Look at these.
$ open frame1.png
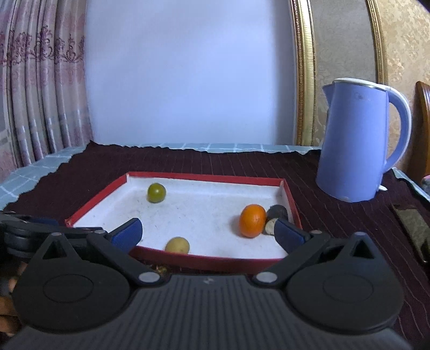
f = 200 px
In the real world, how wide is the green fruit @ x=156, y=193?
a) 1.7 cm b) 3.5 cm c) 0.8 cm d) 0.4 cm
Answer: b
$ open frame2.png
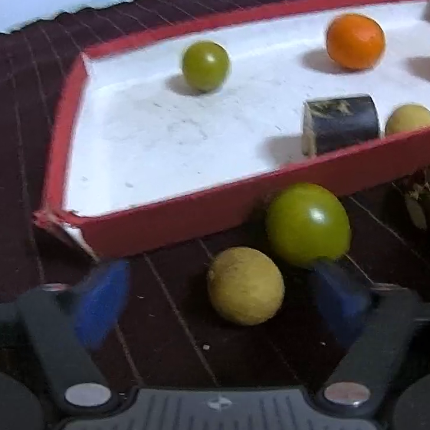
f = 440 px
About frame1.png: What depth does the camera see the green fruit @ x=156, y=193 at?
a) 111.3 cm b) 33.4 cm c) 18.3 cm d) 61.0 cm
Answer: b
